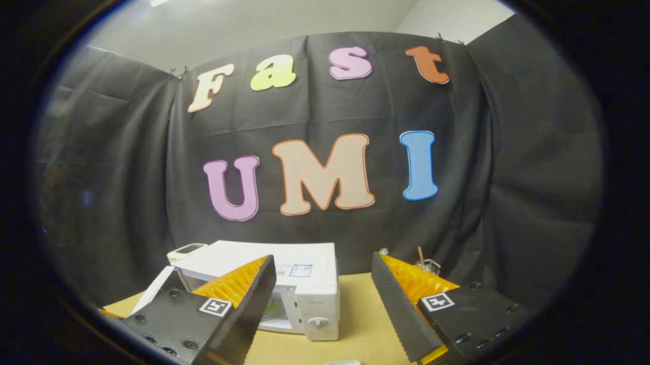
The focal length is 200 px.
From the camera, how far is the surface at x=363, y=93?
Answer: Close to 0.688 m.
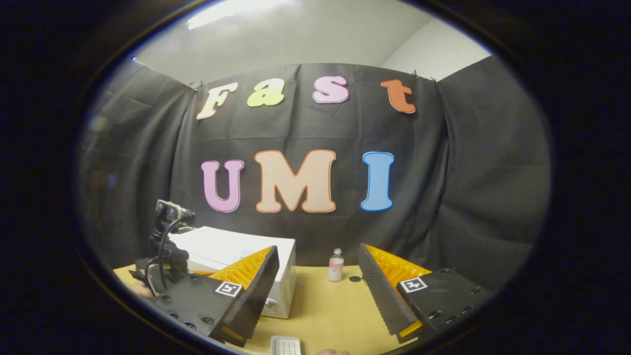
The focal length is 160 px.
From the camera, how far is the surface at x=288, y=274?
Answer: Close to 0.383 m.
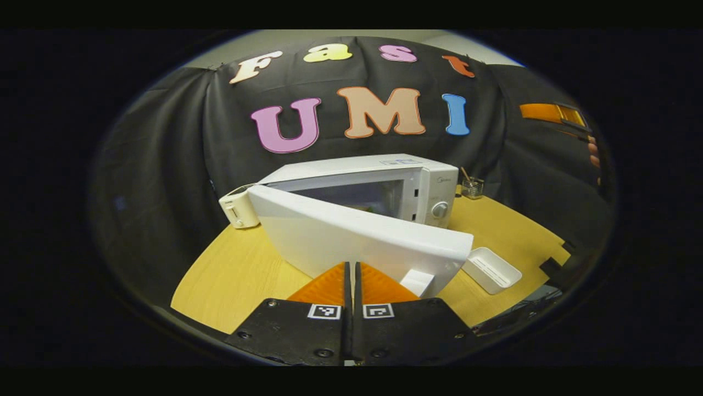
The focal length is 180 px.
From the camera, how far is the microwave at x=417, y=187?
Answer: Close to 0.342 m.
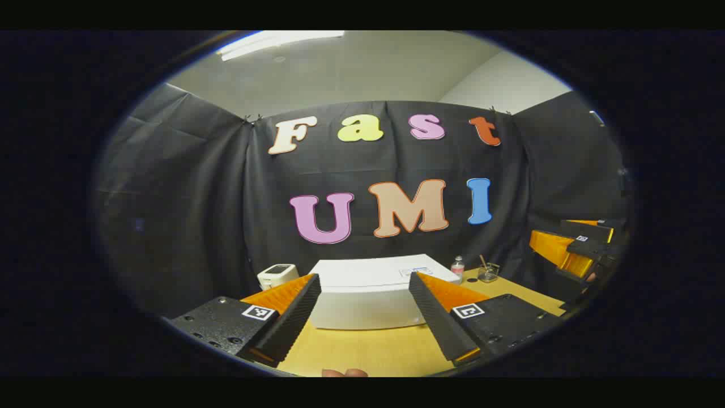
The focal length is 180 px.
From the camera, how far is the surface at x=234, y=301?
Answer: Close to 0.063 m.
